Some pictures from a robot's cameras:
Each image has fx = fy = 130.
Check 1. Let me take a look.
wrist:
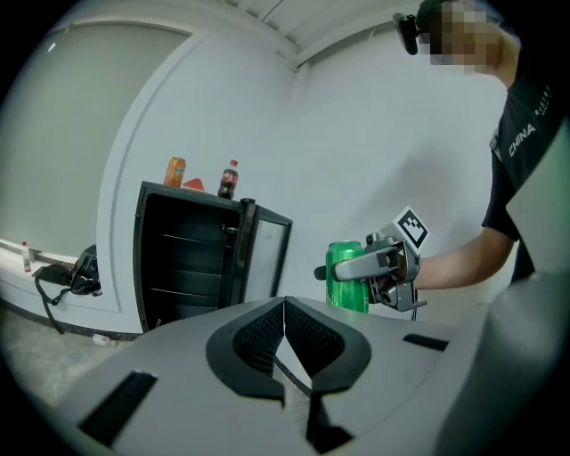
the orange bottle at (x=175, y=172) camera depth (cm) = 38.6
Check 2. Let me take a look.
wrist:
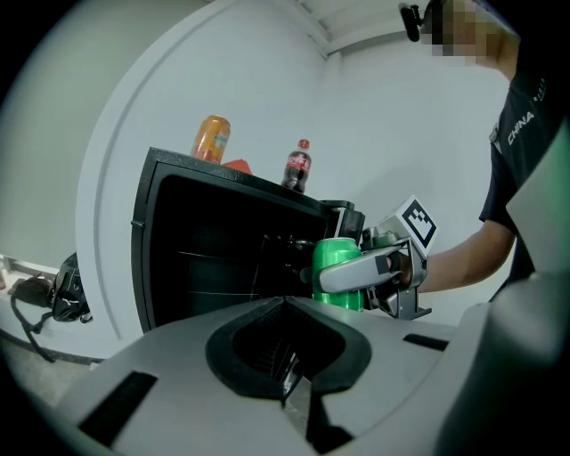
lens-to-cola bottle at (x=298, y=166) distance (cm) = 30.7
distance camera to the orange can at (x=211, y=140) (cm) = 21.3
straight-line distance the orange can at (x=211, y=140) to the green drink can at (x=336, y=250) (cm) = 29.0
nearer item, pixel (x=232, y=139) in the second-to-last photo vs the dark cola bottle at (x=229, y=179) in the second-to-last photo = dark cola bottle at (x=229, y=179) in the second-to-last photo
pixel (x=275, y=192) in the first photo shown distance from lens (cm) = 95.1
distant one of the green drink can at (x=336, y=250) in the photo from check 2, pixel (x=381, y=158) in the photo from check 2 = pixel (x=381, y=158) in the photo from check 2
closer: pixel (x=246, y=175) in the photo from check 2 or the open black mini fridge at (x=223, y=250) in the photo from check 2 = pixel (x=246, y=175) in the photo from check 2
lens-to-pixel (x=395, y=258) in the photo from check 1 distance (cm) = 16.5
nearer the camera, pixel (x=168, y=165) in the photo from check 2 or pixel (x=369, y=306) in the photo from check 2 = pixel (x=168, y=165) in the photo from check 2
